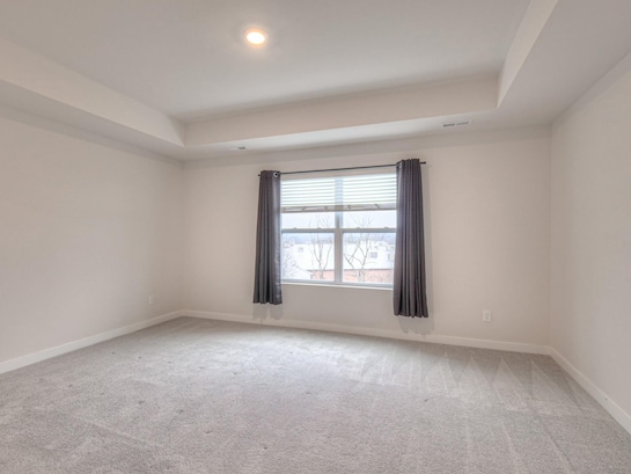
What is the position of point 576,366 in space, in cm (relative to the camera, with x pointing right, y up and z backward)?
(223, -112, -284)

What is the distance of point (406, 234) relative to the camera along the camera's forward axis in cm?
370

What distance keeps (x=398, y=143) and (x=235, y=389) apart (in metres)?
3.16

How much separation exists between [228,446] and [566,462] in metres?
1.87

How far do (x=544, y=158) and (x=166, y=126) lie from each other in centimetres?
417

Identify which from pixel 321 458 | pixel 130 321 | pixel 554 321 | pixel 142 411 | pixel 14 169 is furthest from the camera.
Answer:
pixel 130 321

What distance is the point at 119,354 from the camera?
3.22 metres

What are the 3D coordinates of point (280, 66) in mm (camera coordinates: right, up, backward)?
(-301, 1445, -2725)

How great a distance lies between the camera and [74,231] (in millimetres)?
3328

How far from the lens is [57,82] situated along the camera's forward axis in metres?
2.63

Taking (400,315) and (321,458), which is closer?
(321,458)

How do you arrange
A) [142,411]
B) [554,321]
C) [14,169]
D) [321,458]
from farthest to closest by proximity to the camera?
[554,321]
[14,169]
[142,411]
[321,458]

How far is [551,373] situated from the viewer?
2920mm

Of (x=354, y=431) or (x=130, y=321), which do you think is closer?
(x=354, y=431)

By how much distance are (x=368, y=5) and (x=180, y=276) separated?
4.23m

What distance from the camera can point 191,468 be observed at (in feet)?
5.42

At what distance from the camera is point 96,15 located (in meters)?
2.06

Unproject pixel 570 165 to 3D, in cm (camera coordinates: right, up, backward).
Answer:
(228, 64, -299)

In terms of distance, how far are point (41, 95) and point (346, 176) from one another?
3.10 meters

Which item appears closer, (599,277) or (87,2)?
(87,2)

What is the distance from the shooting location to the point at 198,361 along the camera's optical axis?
3.10 m

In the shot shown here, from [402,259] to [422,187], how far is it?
0.86 meters

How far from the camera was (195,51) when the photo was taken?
249 cm
